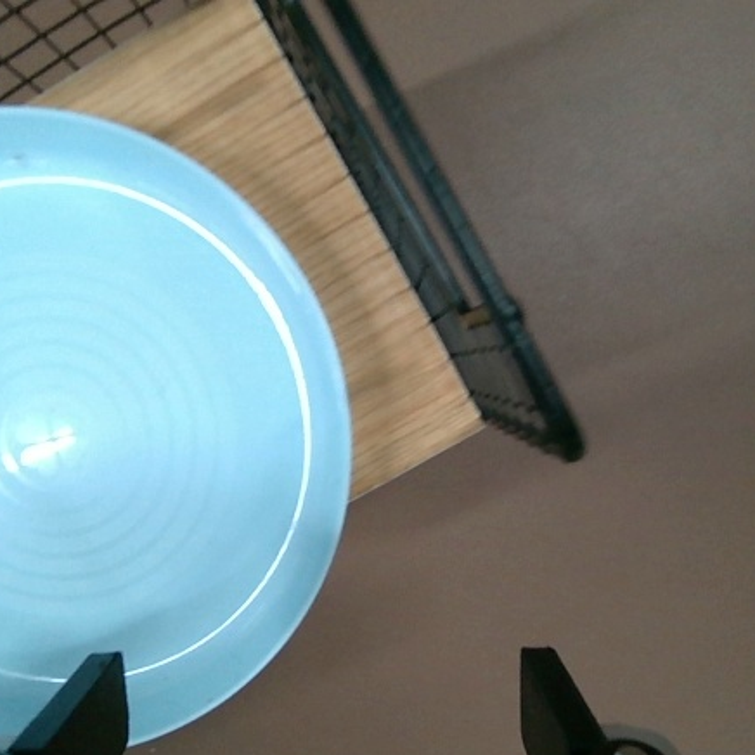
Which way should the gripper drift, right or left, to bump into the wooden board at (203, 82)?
left
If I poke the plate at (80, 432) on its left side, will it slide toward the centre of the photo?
yes
